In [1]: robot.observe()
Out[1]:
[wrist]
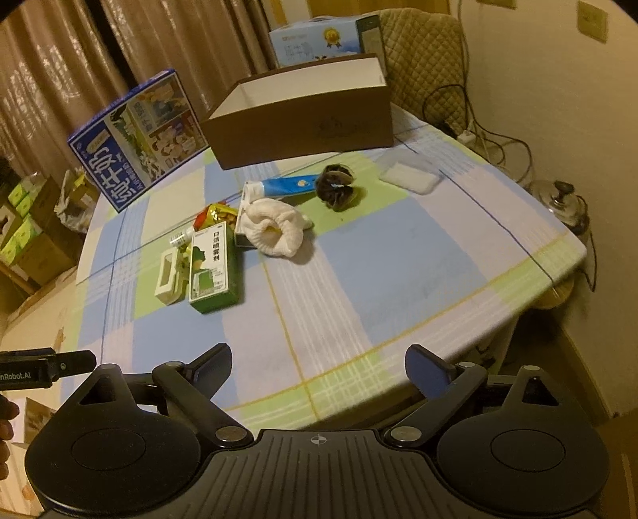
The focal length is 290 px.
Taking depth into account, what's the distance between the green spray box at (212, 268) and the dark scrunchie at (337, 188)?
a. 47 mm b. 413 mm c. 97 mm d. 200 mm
d
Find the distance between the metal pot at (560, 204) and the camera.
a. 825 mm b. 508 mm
b
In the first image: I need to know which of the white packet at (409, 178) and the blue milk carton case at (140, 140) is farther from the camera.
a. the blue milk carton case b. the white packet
a
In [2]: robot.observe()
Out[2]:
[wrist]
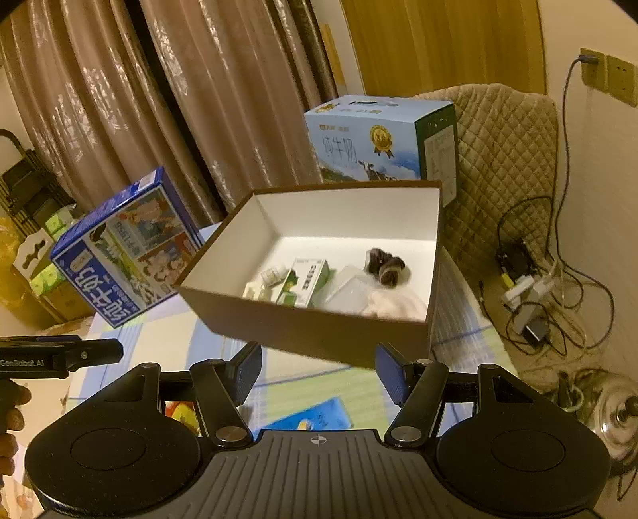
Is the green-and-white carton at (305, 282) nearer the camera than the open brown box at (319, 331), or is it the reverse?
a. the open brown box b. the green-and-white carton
a
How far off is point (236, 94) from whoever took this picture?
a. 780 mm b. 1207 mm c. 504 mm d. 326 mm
b
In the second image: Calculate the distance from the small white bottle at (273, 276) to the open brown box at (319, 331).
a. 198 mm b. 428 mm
a
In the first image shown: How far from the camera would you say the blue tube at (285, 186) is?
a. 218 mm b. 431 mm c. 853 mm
b
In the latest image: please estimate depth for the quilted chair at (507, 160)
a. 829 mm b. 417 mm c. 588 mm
c
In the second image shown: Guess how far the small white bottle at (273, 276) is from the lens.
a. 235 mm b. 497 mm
b
